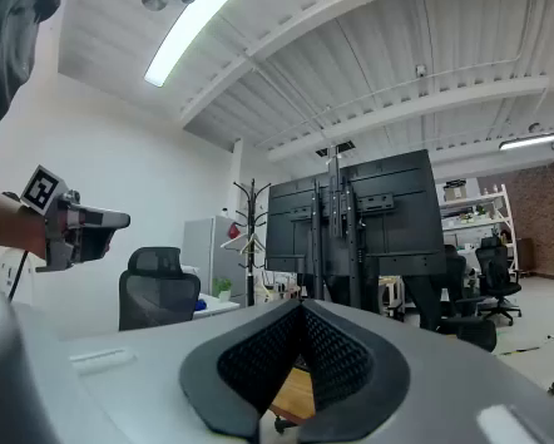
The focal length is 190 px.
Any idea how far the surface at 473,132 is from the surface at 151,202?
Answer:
15.2 ft
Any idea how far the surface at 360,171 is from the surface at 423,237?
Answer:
1.7 ft
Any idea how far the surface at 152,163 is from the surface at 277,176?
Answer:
6.4 ft
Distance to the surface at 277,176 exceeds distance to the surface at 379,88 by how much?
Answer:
5.2 ft
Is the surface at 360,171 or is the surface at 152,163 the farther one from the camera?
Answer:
the surface at 152,163
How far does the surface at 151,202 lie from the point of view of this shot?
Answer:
6.5 ft
